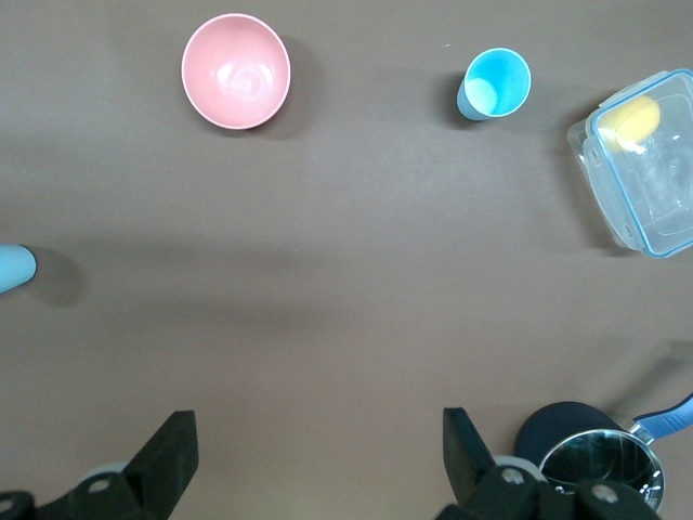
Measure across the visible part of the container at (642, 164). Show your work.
True size ≈ 20.0 cm
Edge pixels: (630, 86), (630, 248)
Size in pixels = 248 - 86 = 162 px
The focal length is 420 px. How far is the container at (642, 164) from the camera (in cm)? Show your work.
Distance = focal length * true size / size in pixels = 420 * 20.0 / 162 = 51.9 cm
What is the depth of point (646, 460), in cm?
55.9
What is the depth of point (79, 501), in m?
0.097
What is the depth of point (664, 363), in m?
0.611
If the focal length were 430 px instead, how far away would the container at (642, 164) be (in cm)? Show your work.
Distance = focal length * true size / size in pixels = 430 * 20.0 / 162 = 53.1 cm
